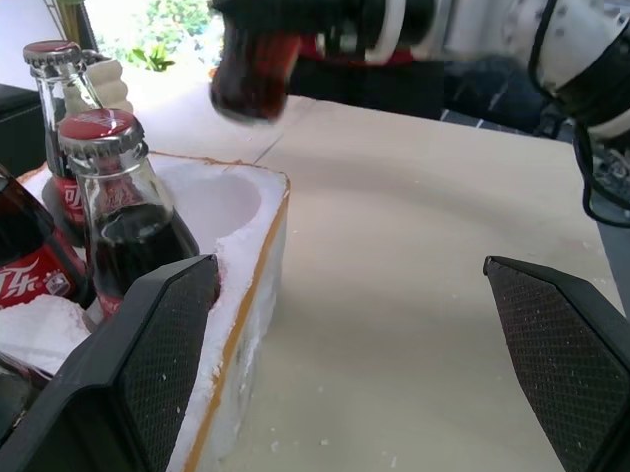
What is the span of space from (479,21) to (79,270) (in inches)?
10.73

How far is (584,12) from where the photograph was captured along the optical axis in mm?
221

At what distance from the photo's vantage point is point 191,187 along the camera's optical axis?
28.2 centimetres

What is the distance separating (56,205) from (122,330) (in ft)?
0.771

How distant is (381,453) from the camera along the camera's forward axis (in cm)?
22.7

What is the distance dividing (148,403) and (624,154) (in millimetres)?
311

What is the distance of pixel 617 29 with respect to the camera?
0.224m

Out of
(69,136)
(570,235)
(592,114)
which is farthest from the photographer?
(570,235)

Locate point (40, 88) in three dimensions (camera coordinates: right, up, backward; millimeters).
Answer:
(-156, 84, -223)

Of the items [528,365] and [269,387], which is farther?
[269,387]

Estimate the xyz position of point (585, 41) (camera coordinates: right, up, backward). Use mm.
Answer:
(156, 112, -225)

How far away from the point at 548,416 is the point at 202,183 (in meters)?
0.252

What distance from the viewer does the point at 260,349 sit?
0.903 feet

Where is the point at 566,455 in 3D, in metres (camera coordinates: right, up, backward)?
(0.045, -0.039, -0.069)

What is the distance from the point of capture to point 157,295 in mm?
72

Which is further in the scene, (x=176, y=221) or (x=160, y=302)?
(x=176, y=221)

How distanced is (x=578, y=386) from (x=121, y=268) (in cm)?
16.3

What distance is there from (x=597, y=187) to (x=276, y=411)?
10.65 inches

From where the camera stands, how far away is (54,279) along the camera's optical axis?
0.205m

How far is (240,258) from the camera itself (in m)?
0.210

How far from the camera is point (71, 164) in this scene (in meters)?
0.149

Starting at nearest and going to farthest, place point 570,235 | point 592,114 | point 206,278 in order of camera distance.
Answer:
point 206,278 < point 592,114 < point 570,235

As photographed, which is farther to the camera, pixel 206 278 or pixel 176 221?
pixel 176 221
